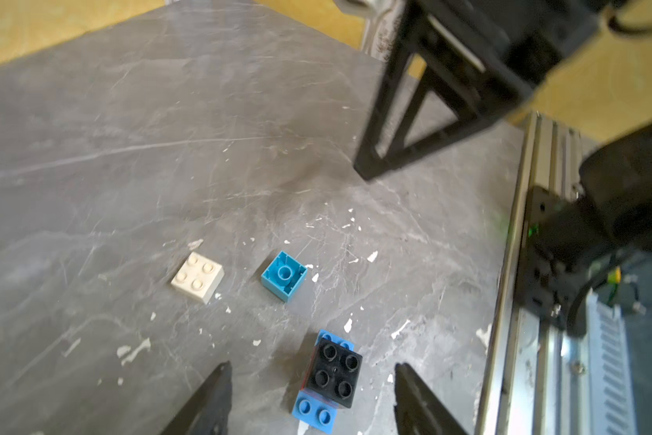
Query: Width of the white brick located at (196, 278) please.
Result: about 3.6 centimeters
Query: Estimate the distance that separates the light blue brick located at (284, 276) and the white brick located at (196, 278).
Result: about 7.8 centimeters
